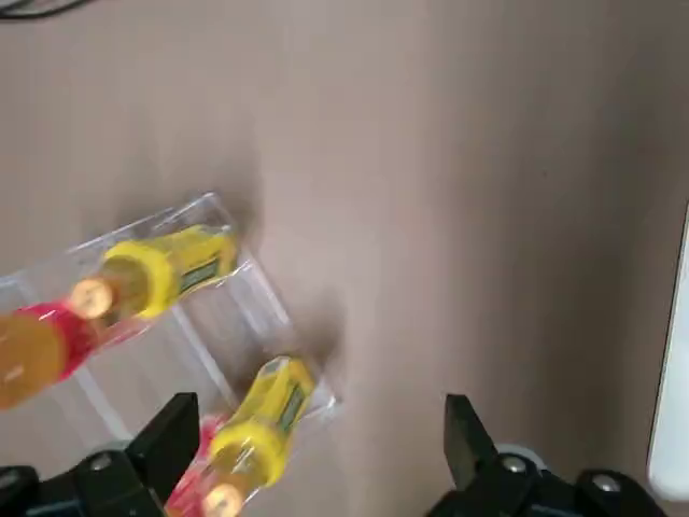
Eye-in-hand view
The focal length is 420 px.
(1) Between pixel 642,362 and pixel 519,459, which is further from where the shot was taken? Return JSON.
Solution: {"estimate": "pixel 642,362"}
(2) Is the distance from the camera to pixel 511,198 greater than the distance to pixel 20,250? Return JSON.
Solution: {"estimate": false}
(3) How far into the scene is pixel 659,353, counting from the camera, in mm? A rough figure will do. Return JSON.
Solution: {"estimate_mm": 480}
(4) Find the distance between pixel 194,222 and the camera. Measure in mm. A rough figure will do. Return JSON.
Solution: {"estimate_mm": 506}
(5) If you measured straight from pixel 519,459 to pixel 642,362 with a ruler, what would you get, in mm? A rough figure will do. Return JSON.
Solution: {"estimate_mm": 499}
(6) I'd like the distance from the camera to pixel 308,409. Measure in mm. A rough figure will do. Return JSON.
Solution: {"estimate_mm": 541}
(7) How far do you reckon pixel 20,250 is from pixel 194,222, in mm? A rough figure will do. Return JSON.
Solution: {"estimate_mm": 249}
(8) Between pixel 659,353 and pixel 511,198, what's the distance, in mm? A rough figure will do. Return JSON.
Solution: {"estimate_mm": 251}
